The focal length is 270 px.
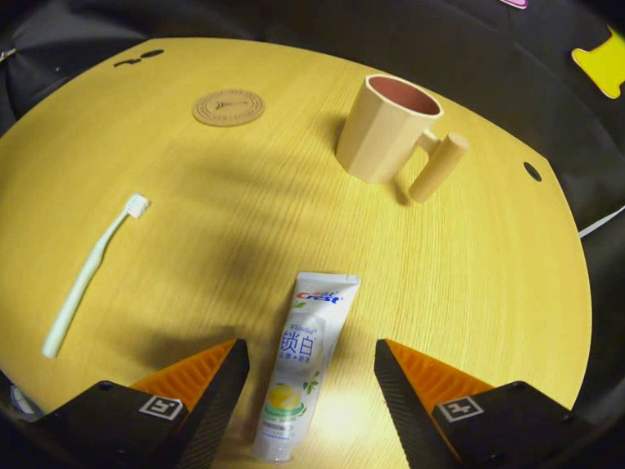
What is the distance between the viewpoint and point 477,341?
0.622ft

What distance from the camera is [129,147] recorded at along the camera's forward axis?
223mm

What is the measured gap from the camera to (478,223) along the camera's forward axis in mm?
261

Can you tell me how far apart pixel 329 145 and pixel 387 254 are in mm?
149

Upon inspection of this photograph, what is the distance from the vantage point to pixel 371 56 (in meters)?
0.396

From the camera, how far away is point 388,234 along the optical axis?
0.746ft

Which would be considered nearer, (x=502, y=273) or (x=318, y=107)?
(x=502, y=273)

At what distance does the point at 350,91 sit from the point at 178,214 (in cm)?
32.7

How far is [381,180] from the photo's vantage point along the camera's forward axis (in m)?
0.252

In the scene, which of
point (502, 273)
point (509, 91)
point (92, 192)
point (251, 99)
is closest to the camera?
point (92, 192)

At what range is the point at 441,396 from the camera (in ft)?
0.251

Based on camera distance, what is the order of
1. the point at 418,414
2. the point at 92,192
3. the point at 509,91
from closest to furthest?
1. the point at 418,414
2. the point at 92,192
3. the point at 509,91

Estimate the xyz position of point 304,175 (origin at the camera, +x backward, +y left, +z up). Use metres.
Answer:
(-0.244, 0.008, 0.064)

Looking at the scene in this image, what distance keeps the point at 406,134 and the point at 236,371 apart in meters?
0.227

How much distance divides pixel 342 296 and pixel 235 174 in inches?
6.12

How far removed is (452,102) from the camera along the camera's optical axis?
427 mm

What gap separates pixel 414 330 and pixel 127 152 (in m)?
0.340

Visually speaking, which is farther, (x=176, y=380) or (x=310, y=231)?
(x=310, y=231)

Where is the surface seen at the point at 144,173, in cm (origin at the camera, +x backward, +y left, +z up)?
(-21.2, 16.4, 6.6)

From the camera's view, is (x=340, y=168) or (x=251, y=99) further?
(x=251, y=99)

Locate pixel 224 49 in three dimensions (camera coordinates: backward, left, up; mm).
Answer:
(-379, 178, 419)

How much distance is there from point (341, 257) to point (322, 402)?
127 mm

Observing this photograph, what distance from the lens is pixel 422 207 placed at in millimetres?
253
